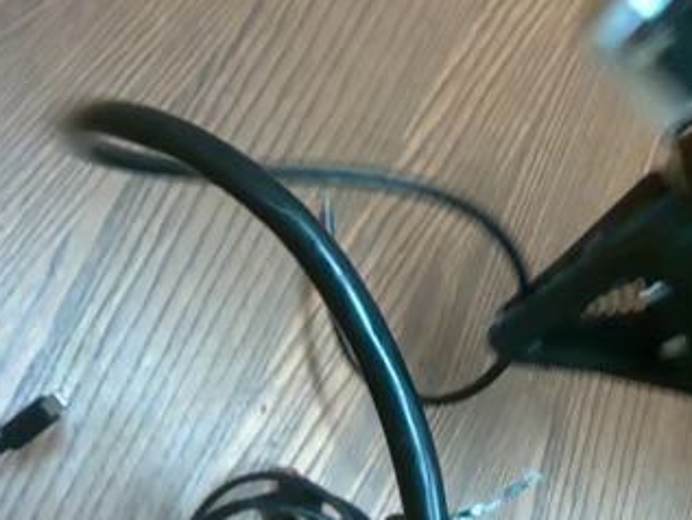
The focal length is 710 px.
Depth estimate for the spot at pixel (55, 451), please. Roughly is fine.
Around 13 inches

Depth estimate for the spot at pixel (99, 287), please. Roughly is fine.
Around 15 inches

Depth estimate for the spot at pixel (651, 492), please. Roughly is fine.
Around 17 inches

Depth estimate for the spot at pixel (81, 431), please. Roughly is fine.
Around 14 inches

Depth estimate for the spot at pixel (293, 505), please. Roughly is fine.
Around 14 inches

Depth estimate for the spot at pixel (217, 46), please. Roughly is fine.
Around 17 inches

